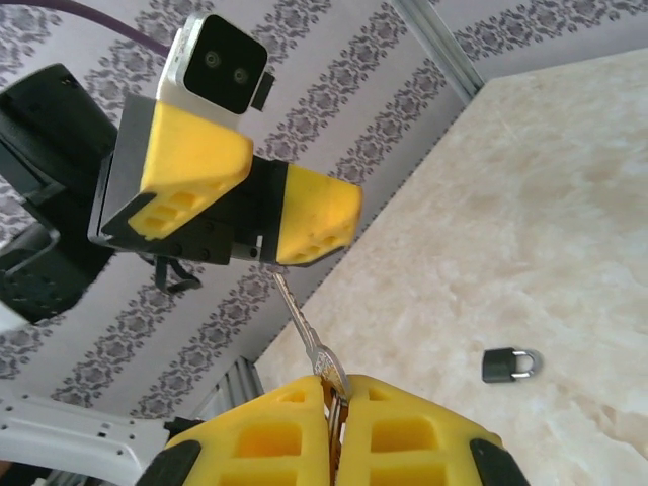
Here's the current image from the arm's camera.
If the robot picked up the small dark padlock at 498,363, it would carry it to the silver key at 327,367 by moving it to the left in the frame.
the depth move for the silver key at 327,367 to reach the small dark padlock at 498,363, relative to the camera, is farther
